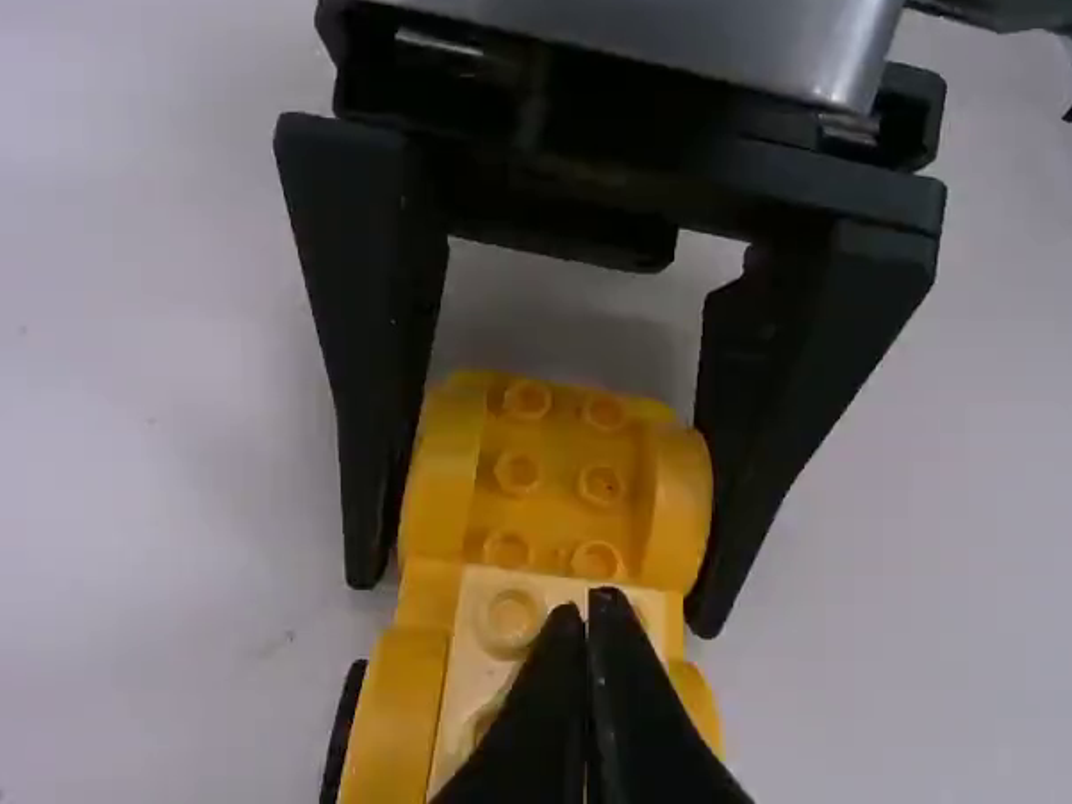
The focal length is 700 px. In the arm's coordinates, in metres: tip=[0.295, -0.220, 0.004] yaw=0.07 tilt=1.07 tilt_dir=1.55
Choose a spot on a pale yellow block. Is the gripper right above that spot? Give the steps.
Pale yellow block: at (507, 614)
Where the gripper would land: (548, 699)
Error right in the image ≈ -0.011 m
Error up in the image ≈ 0.005 m
Image right, in the arm's axes = (cos(yaw), sin(yaw)) = (cos(0.07), sin(0.07)) = (0.998, 0.070)
Image up, in the arm's axes = (-sin(yaw), cos(yaw)) = (-0.070, 0.998)
Move = error right × image right + error up × image up = -0.011 × (0.998, 0.070) + 0.005 × (-0.070, 0.998) = (-0.011, 0.004) m
New position = tip + move = (0.295, -0.220) + (-0.011, 0.004) = (0.284, -0.216) m
Distance to move = √((-0.011)² + 0.004²) = 0.012 m
Lined up (within 0.02 m)? 0.012 < 0.02, so yes
